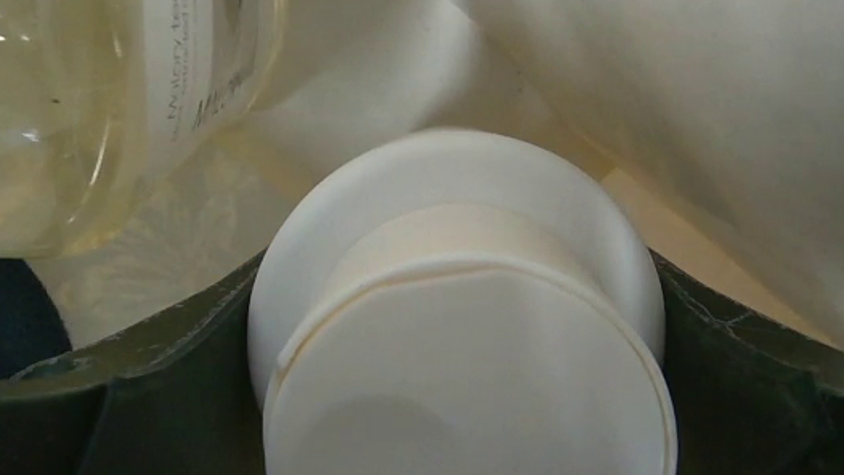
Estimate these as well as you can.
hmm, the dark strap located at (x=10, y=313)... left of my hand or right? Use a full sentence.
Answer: Aligning the TCP with the dark strap located at (x=10, y=313) requires a shift to the left.
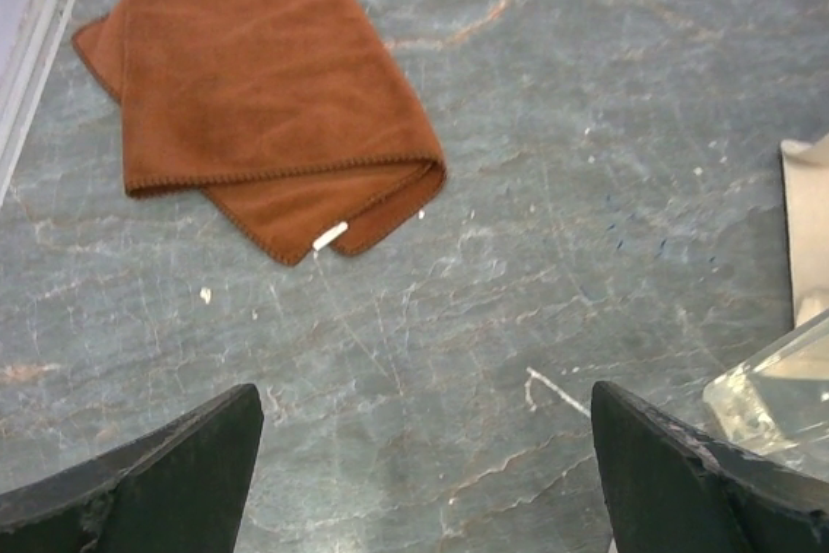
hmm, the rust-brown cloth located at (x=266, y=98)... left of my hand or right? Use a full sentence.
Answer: Aligning the TCP with the rust-brown cloth located at (x=266, y=98) requires a shift to the left.
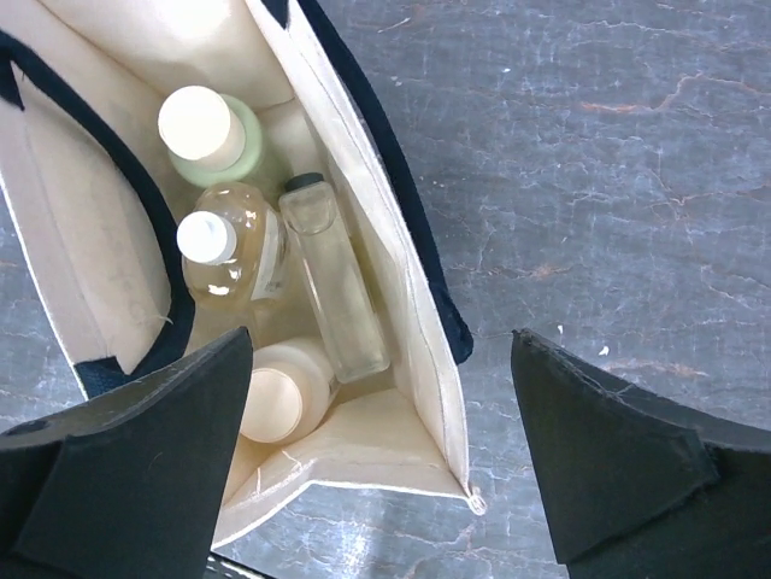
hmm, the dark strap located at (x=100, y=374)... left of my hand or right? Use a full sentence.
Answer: Aligning the TCP with the dark strap located at (x=100, y=374) requires a shift to the left.
